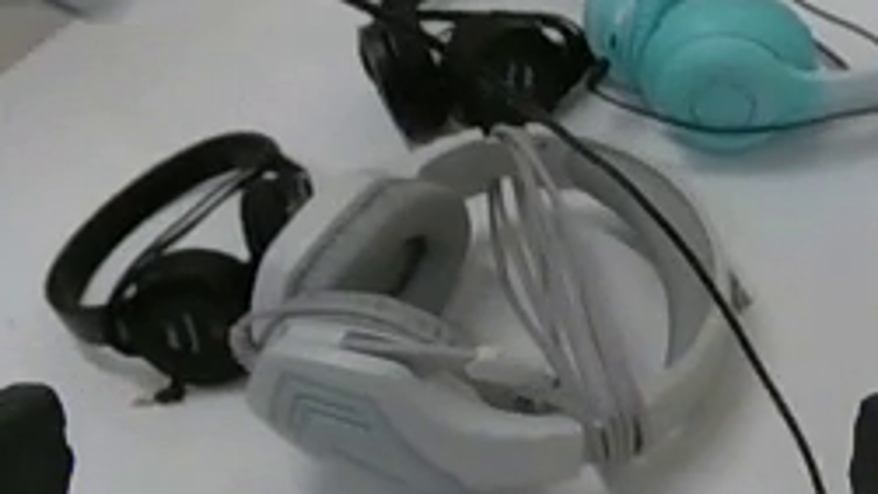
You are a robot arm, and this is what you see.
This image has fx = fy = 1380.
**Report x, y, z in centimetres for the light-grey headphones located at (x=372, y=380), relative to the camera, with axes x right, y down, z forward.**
[-5.4, 5.7, 55.2]

